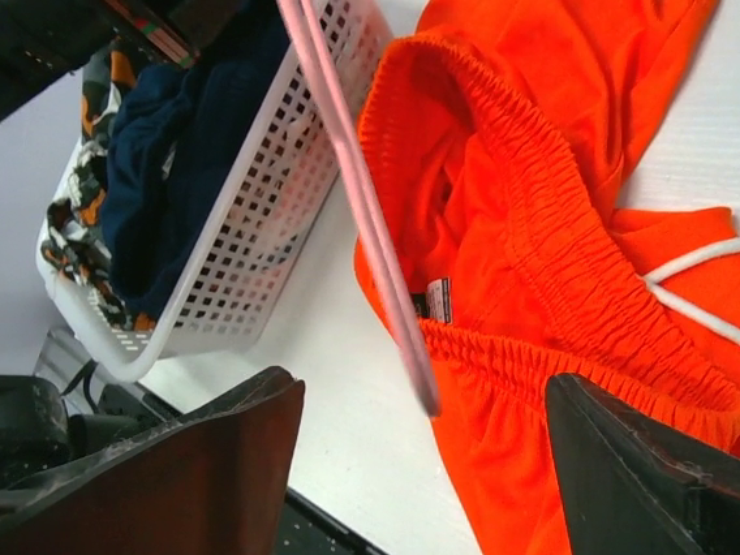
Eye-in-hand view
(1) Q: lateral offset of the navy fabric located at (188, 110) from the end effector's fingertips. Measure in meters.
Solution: Left: 0.163 meters.
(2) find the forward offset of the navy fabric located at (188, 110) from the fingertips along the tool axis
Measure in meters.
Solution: 0.266 meters.
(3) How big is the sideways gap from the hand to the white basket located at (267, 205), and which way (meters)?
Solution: Left: 0.110 meters.
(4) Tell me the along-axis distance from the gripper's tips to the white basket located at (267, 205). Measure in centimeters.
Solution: 22.2 centimeters.
